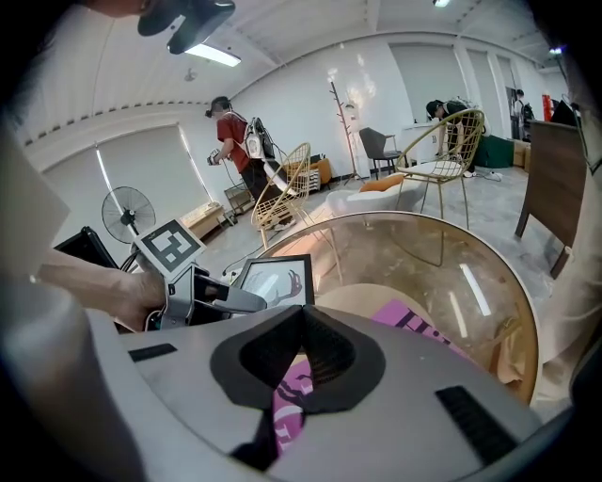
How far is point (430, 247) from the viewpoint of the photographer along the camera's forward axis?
29.6cm

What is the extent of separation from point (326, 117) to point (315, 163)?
0.962m

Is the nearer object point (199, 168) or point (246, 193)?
point (199, 168)

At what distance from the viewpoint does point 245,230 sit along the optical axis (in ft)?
7.152

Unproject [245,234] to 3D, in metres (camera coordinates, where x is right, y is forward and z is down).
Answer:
(-0.822, 2.014, -0.007)

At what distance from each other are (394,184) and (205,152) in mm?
3695

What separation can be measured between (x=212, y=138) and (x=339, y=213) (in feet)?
11.952

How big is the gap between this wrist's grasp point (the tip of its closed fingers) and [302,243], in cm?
38.3

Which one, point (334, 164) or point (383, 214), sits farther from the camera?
point (334, 164)

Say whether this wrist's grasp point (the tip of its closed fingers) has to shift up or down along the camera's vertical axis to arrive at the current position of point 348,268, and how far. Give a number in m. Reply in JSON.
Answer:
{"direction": "down", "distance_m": 0.071}

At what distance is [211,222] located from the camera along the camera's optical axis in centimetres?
273.6

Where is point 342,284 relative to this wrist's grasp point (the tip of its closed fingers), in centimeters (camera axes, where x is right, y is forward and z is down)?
(17.3, 42.9, 14.3)

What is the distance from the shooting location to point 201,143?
2542 mm

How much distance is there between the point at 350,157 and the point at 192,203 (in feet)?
11.125

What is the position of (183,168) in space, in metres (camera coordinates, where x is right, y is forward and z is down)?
(-2.450, 2.323, -1.410)

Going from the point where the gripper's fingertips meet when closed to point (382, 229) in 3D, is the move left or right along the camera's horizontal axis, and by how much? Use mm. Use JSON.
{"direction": "right", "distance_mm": 253}

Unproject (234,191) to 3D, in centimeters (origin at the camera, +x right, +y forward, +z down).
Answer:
(-161.9, 322.3, -107.1)

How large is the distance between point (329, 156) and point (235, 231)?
2.356 meters

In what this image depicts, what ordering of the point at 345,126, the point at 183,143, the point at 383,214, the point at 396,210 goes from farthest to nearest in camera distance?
the point at 183,143 → the point at 345,126 → the point at 396,210 → the point at 383,214

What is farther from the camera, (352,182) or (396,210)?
(352,182)

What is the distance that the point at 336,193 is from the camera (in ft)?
3.946

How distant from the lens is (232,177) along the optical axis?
127.81 inches

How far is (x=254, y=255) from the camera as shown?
1.408m

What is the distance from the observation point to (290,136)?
106.34 inches

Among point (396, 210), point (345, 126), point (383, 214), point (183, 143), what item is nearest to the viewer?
point (383, 214)

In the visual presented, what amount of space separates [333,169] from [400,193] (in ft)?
7.683

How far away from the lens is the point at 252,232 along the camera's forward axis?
2.014 metres
